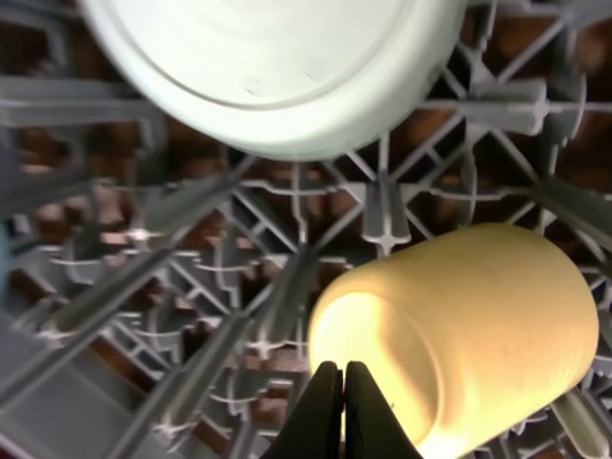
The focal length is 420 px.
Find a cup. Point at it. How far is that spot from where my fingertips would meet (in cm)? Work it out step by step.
Where the fingertips would meet: at (340, 380), depth ≈ 9.5 cm
Cup: at (473, 333), depth ≈ 11.5 cm
Forward = object depth - fingertip depth = 11.5 - 9.5 = 2.0 cm
Right of the fingertips ≈ 3.7 cm
Down from the fingertips ≈ -0.5 cm
Straight-line distance = sqrt(forward^2 + right^2 + down^2) = sqrt(2.0^2 + 3.7^2 + (-0.5)^2) = 4.2 cm
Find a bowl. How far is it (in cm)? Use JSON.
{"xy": [277, 64], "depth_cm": 10.8}
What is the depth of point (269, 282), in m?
0.22
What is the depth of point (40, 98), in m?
0.14
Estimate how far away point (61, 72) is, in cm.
19.1
